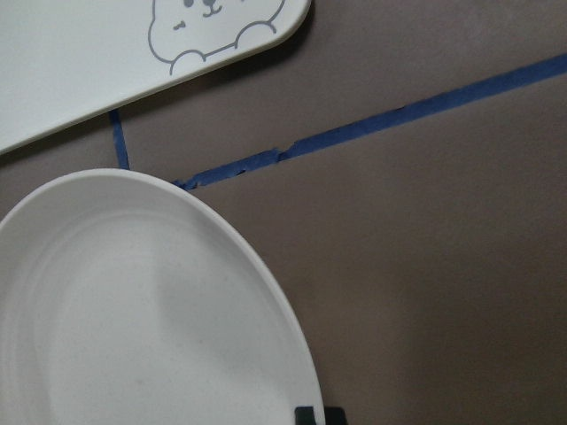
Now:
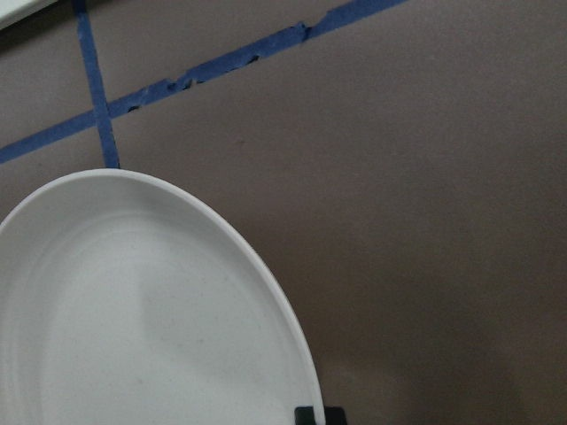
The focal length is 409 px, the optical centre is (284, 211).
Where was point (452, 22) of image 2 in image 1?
[381, 158]
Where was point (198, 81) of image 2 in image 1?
[201, 184]
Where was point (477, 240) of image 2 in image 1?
[398, 318]
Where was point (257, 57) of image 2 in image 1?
[244, 170]
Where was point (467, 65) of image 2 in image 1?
[391, 190]
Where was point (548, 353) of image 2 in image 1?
[445, 404]
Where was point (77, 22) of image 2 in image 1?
[112, 130]
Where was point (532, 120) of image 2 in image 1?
[436, 235]
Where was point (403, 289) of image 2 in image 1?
[346, 350]
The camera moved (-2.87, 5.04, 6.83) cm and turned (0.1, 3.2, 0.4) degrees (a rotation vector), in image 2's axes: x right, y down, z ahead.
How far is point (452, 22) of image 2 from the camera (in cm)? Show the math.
Match in image 1: (381, 158)
Lens distortion: small
Without the rotation = (381, 158) rotated by (-0.1, -3.2, -0.4) degrees = (357, 159)
Disparity in y = 159 − 22 = 137 px
Pixels from centre = 159 − 211 = -52 px
Depth = (focal length × move down − pixels from centre × move ahead) ÷ disparity = (409 × 5.04 − (-52) × 6.83) ÷ 137 = (2061.36 − (-355.16)) ÷ 137 = 2416.52 ÷ 137 = 17.6 cm
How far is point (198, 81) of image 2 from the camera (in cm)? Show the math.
Match in image 1: (201, 184)
Lens distortion: small
Without the rotation = (201, 184) rotated by (-0.1, -3.2, -0.4) degrees = (177, 185)
Disparity in y = 185 − 81 = 104 px
Pixels from centre = 185 − 211 = -26 px
Depth = (focal length × move down − pixels from centre × move ahead) ÷ disparity = (409 × 5.04 − (-26) × 6.83) ÷ 104 = (2061.36 − (-177.58)) ÷ 104 = 2238.94 ÷ 104 = 21.5 cm
